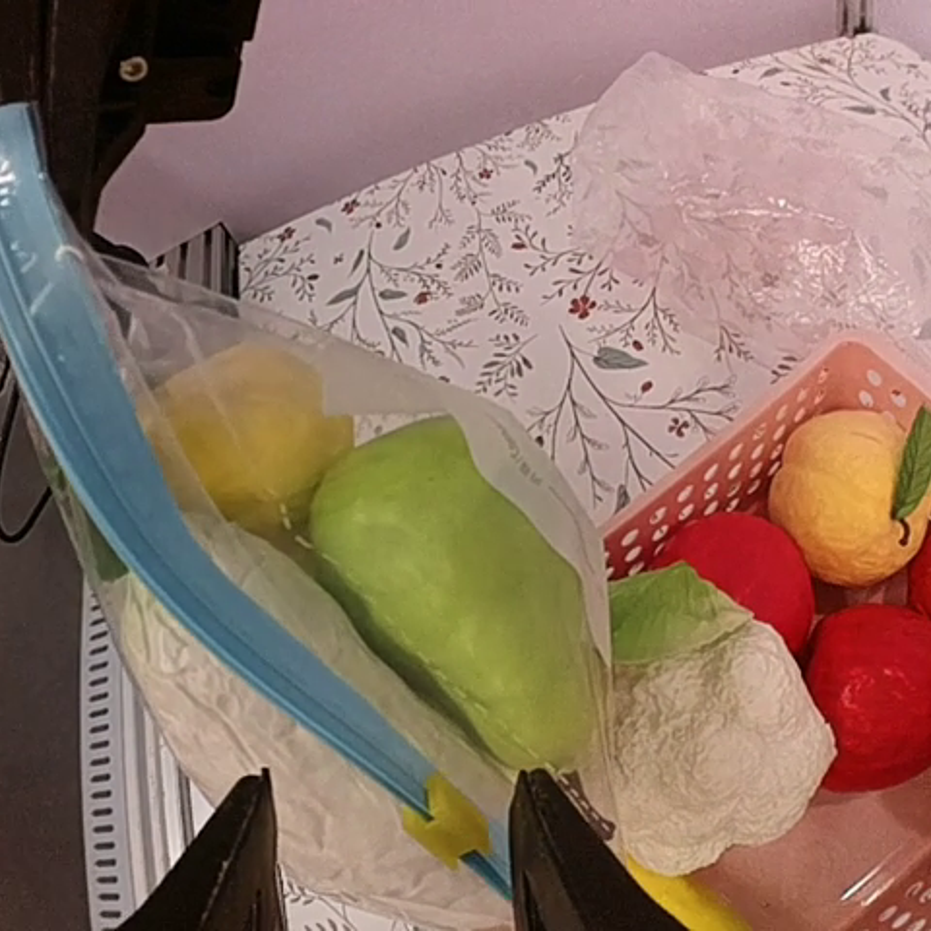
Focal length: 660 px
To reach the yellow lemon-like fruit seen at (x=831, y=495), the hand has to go right.
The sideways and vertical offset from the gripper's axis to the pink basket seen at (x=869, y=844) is twenty-one centimetres right and fifteen centimetres down.
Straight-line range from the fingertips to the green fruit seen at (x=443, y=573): five centimetres.
